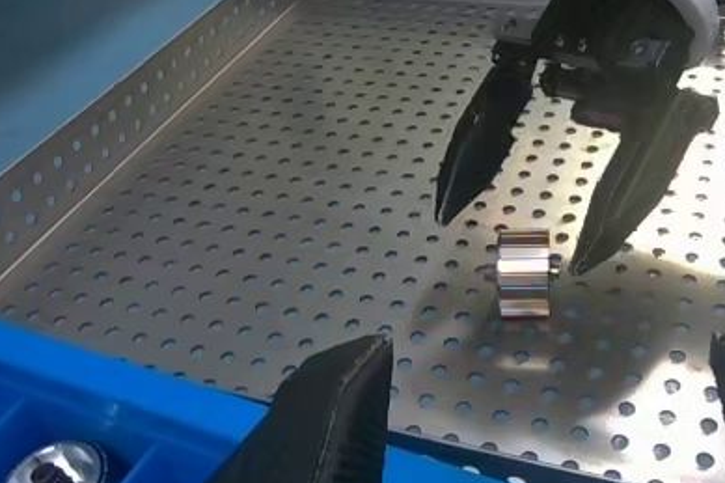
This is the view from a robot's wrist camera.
**The small shiny ribbed metal roller: how wide, in centimeters?**
2.4 cm.

**Please tell me how long the small shiny ribbed metal roller is. [centimeters]**
3.5 cm.

